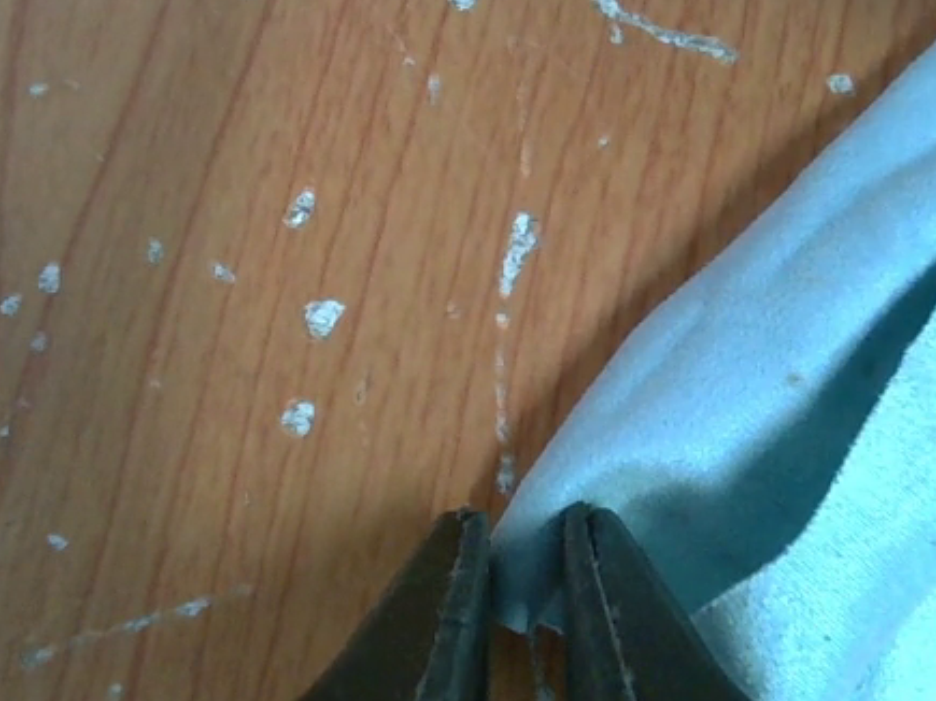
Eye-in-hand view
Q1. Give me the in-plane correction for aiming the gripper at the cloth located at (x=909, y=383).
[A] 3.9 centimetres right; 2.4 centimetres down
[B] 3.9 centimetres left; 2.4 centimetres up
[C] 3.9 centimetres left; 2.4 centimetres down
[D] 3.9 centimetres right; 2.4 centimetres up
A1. D

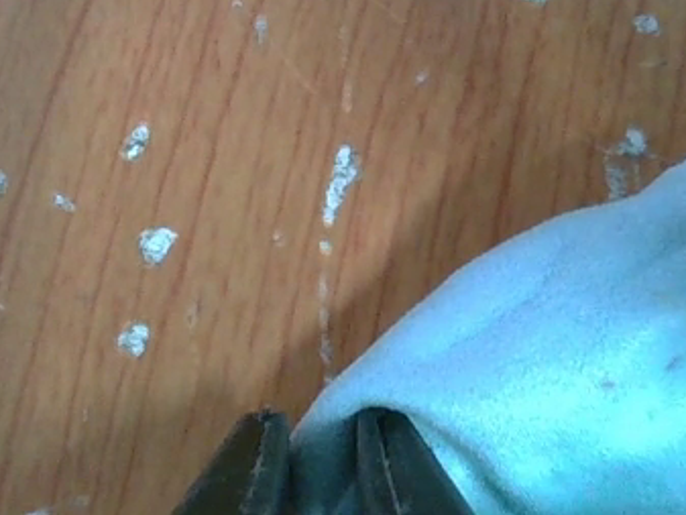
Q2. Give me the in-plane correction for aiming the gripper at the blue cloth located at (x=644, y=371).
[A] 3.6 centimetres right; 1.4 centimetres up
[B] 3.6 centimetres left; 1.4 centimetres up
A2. A

